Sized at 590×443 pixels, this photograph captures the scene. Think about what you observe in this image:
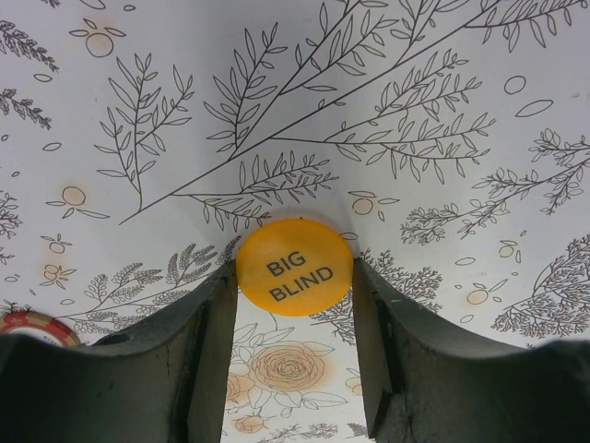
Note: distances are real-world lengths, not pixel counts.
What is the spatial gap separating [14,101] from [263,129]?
8.0cm

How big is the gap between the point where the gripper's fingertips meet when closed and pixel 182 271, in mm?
48

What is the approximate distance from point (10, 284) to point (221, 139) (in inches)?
4.66

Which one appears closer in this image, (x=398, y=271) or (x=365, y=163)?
(x=365, y=163)

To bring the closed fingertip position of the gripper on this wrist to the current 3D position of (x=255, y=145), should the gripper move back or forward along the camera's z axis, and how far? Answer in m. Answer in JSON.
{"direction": "back", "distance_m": 0.026}

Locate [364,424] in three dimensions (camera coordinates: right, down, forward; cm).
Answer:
(3.8, 12.0, 21.4)

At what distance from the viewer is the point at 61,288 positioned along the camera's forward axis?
6.17 inches

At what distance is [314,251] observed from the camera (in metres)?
0.142

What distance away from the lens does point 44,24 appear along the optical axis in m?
0.103

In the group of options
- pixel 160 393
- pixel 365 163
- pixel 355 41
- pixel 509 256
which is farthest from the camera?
pixel 509 256

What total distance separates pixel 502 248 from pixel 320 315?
8.2 cm

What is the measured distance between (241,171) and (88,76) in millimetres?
55

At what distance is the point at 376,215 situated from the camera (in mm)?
138

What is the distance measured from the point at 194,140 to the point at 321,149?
43mm

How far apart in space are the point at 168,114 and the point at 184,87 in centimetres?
1.1

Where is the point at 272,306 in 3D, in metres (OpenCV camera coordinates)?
(-0.012, 0.036, 0.156)

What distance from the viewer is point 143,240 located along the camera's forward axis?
0.470 feet

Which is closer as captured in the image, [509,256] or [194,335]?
[194,335]

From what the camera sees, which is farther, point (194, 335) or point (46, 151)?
point (46, 151)

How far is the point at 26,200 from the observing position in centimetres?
13.4

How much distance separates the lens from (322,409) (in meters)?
0.206

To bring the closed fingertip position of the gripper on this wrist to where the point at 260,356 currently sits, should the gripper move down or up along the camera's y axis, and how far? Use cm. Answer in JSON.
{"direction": "down", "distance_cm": 4.8}

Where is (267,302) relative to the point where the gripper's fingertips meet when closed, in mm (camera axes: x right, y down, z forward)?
(-12, 14, 5)

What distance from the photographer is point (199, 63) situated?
109mm

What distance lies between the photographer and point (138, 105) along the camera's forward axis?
0.116 metres

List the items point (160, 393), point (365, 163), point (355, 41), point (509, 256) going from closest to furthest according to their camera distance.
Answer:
point (160, 393) < point (355, 41) < point (365, 163) < point (509, 256)

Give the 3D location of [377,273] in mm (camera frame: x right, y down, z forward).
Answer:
(26, 17, 122)
